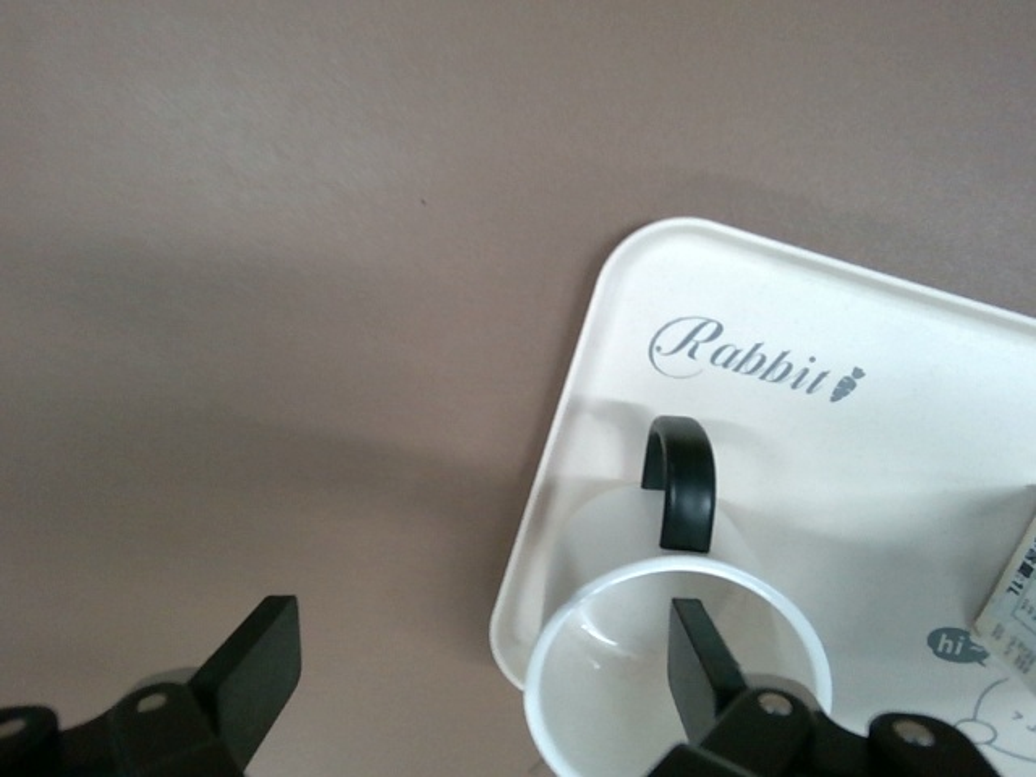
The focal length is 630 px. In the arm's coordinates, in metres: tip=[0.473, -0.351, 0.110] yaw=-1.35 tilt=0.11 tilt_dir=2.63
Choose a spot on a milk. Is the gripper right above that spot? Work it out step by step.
Milk: at (1010, 599)
Going straight down, the gripper lands at: (519, 491)
Offset right in the image ~ 0.207 m
Offset up in the image ~ -0.044 m
Image right, in the arm's axes = (cos(yaw), sin(yaw)) = (cos(-1.35), sin(-1.35)) = (0.219, -0.976)
Image up, in the arm's axes = (-sin(yaw), cos(yaw)) = (0.976, 0.219)
Move = offset right * image right + offset up * image up = 0.207 * (0.219, -0.976) + (-0.044) * (0.976, 0.219) = (0.002, -0.212) m
New position = tip + move = (0.473, -0.351) + (0.002, -0.212) = (0.475, -0.563) m
Length of the move = sqrt(0.002**2 + (-0.212)**2) = 0.212 m
Lined up (within 0.02 m)? 0.212 >= 0.02, so no
